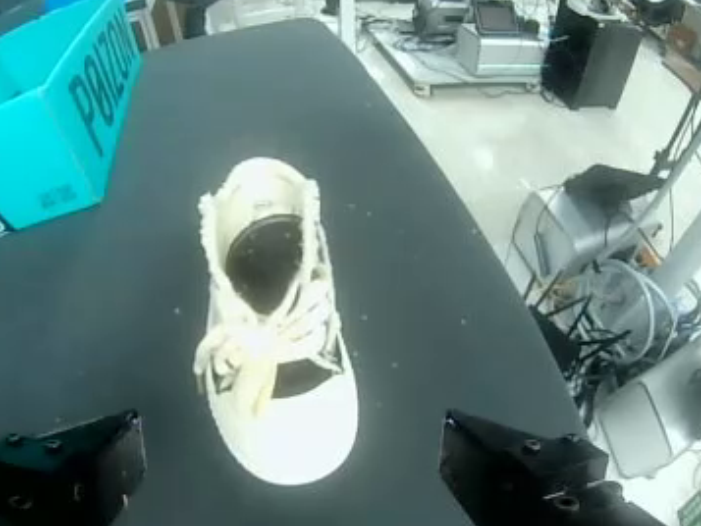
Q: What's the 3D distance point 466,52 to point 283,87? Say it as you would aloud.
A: One hundred sixty-four centimetres.
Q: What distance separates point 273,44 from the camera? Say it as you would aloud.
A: Sixty-four centimetres.
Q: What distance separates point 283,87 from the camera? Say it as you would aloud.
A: Fifty-four centimetres.
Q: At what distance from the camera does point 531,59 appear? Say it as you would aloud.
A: One hundred eighty-three centimetres.
